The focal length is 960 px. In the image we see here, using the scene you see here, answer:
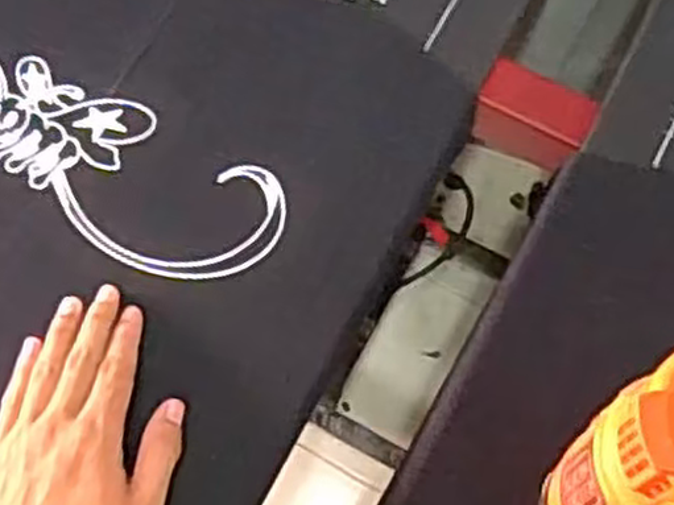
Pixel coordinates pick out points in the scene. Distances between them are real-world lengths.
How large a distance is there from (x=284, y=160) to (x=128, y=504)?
222 millimetres

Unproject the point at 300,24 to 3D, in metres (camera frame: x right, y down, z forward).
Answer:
(-0.025, -0.149, 0.616)

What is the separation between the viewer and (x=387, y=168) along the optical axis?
594 millimetres

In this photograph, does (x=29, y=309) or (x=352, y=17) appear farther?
(x=352, y=17)

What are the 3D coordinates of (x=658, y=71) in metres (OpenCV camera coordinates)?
(0.203, -0.115, 0.611)

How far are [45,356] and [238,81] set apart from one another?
0.207m

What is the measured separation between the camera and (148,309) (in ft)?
1.832

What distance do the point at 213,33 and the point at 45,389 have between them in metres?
0.247

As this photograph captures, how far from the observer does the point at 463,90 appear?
608 mm

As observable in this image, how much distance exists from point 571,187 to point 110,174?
0.283 meters

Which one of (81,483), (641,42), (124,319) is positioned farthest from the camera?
(641,42)

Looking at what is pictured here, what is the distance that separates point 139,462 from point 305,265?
0.482ft

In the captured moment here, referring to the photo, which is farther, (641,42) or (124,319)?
(641,42)

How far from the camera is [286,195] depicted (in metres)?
0.586

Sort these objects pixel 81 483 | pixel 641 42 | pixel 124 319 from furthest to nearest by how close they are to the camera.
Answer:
pixel 641 42
pixel 124 319
pixel 81 483

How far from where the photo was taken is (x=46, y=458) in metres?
0.500

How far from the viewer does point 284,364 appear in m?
0.554

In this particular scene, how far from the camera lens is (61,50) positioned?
0.614 m

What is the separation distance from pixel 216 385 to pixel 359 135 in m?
0.178

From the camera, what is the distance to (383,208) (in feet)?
1.930

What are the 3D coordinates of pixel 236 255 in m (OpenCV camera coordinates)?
(-0.061, 0.001, 0.573)

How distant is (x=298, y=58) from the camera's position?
611mm
